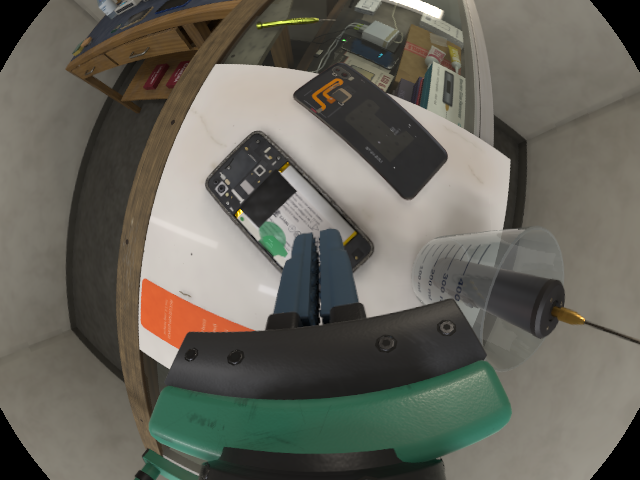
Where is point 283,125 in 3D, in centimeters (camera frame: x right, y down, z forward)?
(-3.4, -10.8, 18.3)

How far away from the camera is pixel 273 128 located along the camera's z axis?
0.602ft

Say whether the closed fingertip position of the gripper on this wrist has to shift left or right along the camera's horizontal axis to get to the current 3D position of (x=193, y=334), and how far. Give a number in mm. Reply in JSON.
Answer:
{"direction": "left", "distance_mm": 37}

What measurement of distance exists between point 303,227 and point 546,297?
0.174m

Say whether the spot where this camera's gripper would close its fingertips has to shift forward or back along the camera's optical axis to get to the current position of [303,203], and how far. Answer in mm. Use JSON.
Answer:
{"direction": "forward", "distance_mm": 58}

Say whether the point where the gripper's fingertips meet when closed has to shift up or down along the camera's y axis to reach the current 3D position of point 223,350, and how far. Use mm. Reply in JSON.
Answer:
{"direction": "down", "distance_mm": 25}

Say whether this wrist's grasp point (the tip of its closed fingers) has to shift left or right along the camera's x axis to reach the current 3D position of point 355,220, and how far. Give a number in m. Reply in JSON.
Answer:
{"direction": "right", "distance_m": 0.031}

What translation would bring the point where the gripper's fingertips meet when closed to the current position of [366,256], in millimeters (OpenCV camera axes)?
(40, 11, 59)

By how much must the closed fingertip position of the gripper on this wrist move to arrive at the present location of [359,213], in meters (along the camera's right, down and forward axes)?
(0.035, -0.026, 0.064)

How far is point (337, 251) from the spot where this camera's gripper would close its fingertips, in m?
0.029

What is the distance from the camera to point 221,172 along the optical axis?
0.179 meters

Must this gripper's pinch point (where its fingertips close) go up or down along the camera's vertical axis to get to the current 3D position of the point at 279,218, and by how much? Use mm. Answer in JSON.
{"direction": "up", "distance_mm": 21}

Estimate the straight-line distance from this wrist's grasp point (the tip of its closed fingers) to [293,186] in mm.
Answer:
78

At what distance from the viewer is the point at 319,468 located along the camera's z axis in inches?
0.70

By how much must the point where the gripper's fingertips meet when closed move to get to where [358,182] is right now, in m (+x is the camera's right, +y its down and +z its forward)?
(0.034, -0.053, 0.063)

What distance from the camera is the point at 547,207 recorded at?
0.706 metres

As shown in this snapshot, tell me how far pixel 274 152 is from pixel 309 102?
0.208 ft

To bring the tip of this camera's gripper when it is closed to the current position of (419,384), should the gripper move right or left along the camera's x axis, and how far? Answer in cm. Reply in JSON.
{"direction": "right", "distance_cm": 1.9}

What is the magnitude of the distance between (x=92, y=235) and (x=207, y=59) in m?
1.820

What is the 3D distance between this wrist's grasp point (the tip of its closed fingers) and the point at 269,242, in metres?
0.073
